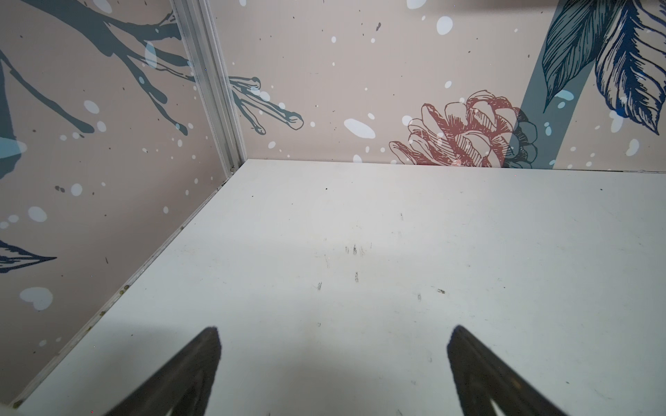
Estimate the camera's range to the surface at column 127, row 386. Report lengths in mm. 179 mm, roughly.
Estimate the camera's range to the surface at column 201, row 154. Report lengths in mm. 441 mm, roughly.
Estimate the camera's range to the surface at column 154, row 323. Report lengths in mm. 217 mm, roughly.
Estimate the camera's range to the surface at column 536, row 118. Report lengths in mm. 411 mm, roughly.
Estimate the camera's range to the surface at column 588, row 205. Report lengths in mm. 325 mm, roughly.
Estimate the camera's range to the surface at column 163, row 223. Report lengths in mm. 366 mm, roughly.
